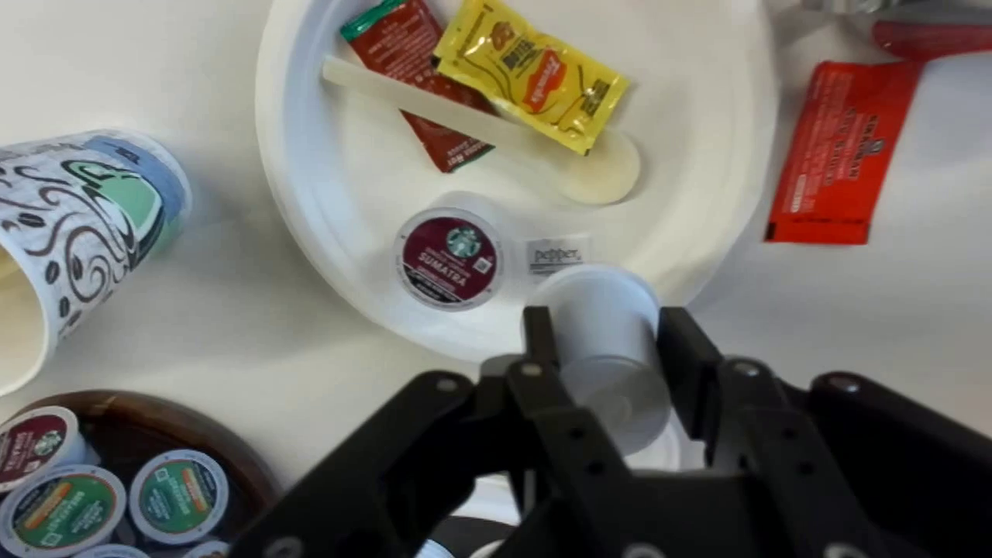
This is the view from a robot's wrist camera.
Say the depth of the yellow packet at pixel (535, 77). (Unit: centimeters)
24.2 cm.
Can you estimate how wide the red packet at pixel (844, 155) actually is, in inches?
1.9 in.
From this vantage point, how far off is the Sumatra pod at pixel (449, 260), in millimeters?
246 mm.
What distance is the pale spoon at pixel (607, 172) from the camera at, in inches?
10.3 in.
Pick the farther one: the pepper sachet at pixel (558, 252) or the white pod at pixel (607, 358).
The pepper sachet.
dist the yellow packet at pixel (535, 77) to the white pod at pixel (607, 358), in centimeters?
14.3 cm.
